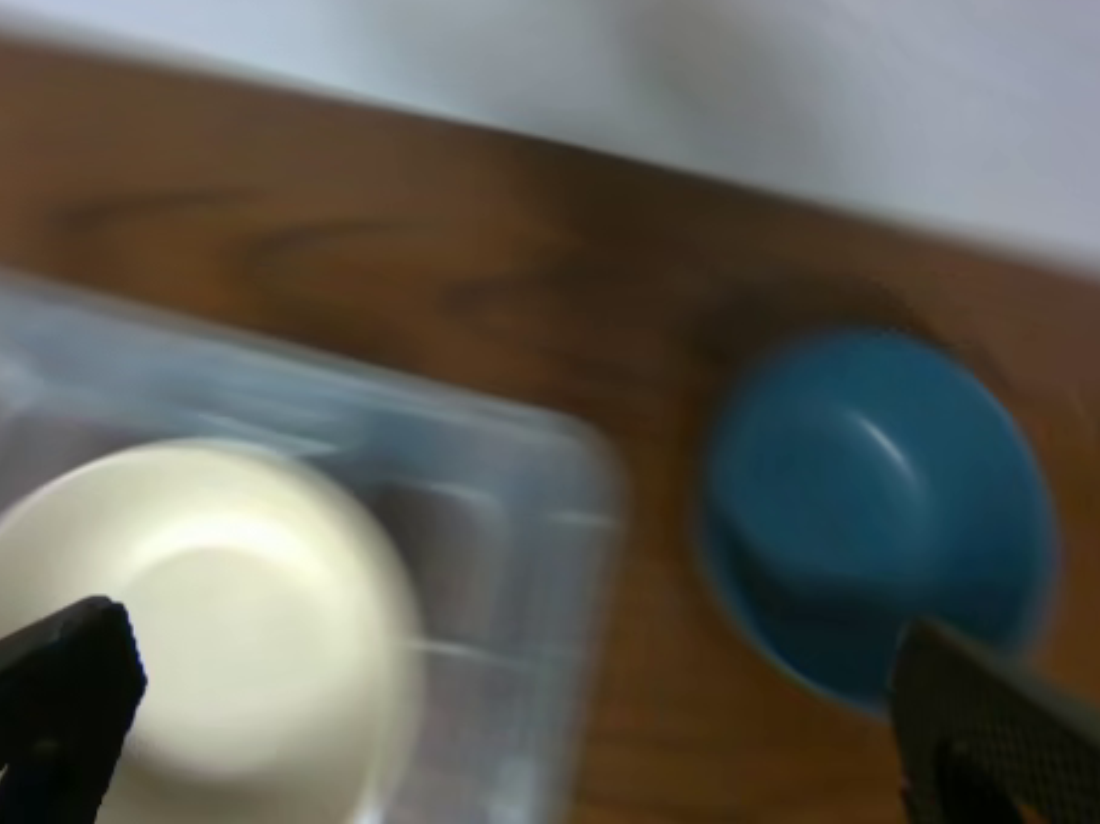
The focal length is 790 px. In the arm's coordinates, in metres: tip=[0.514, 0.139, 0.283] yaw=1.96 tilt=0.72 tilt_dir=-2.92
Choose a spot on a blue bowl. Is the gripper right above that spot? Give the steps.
Blue bowl: at (878, 505)
Spot straight below the gripper: (416, 625)
Error right in the picture ≈ 0.243 m
Error up in the picture ≈ 0.062 m
Picture right, in the arm's axes = (cos(yaw), sin(yaw)) = (cos(1.96), sin(1.96)) = (-0.379, 0.925)
Picture up, in the arm's axes = (-sin(yaw), cos(yaw)) = (-0.925, -0.379)
Move = error right × picture right + error up × picture up = 0.243 × (-0.379, 0.925) + 0.062 × (-0.925, -0.379) = (-0.149, 0.201) m
Goal = tip + move = (0.514, 0.139) + (-0.149, 0.201) = (0.365, 0.340) m
Length of the move = √((-0.149)² + 0.201²) = 0.250 m
Lined up (within 0.02 m)? 0.250 ≥ 0.02, so no
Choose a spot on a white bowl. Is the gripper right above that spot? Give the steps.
White bowl: at (195, 529)
Spot straight below the gripper: (416, 625)
Error right in the picture ≈ -0.096 m
Error up in the picture ≈ 0.039 m
Picture right, in the arm's axes = (cos(yaw), sin(yaw)) = (cos(1.96), sin(1.96)) = (-0.379, 0.925)
Picture up, in the arm's axes = (-sin(yaw), cos(yaw)) = (-0.925, -0.379)
Move = error right × picture right + error up × picture up = -0.096 × (-0.379, 0.925) + 0.039 × (-0.925, -0.379) = (0.000, -0.104) m
Goal = tip + move = (0.514, 0.139) + (0.000, -0.104) = (0.514, 0.035) m
Length of the move = √(0.000² + (-0.104)²) = 0.104 m
Lined up (within 0.02 m)? 0.104 ≥ 0.02, so no
